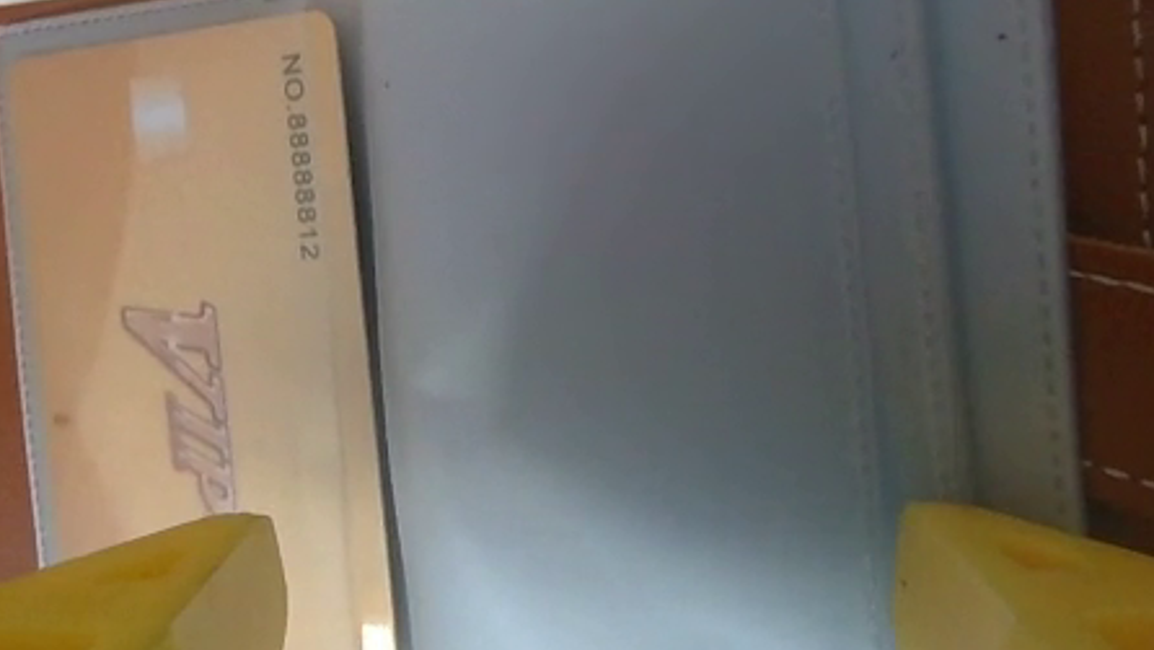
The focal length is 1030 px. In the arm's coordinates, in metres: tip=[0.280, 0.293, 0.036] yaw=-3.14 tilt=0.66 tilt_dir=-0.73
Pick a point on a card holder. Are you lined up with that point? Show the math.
Card holder: at (1134, 332)
Where the gripper would land if it went straight down: (643, 520)
Gap right in the image ~ 0.043 m
Gap up in the image ~ 0.021 m
Image right, in the arm's axes = (cos(yaw), sin(yaw)) = (cos(-3.14), sin(-3.14)) = (-1.000, -0.002)
Image up, in the arm's axes = (-sin(yaw), cos(yaw)) = (0.002, -1.000)
Move = gap right * image right + gap up * image up = 0.043 * (-1.000, -0.002) + 0.021 * (0.002, -1.000) = (-0.043, -0.021) m
Goal = tip + move = (0.280, 0.293) + (-0.043, -0.021) = (0.237, 0.272) m
Distance to move = sqrt((-0.043)**2 + (-0.021)**2) = 0.048 m
Lined up (within 0.02 m)? 0.048 >= 0.02, so no
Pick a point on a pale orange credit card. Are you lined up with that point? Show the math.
Pale orange credit card: at (205, 358)
Where the gripper would land if it went straight down: (643, 520)
Gap right in the image ~ -0.060 m
Gap up in the image ~ 0.012 m
Image right, in the arm's axes = (cos(yaw), sin(yaw)) = (cos(-3.14), sin(-3.14)) = (-1.000, -0.002)
Image up, in the arm's axes = (-sin(yaw), cos(yaw)) = (0.002, -1.000)
Move = gap right * image right + gap up * image up = -0.060 * (-1.000, -0.002) + 0.012 * (0.002, -1.000) = (0.060, -0.012) m
Goal = tip + move = (0.280, 0.293) + (0.060, -0.012) = (0.340, 0.281) m
Distance to move = sqrt(0.060**2 + (-0.012)**2) = 0.061 m
Lined up (within 0.02 m)? 0.061 >= 0.02, so no
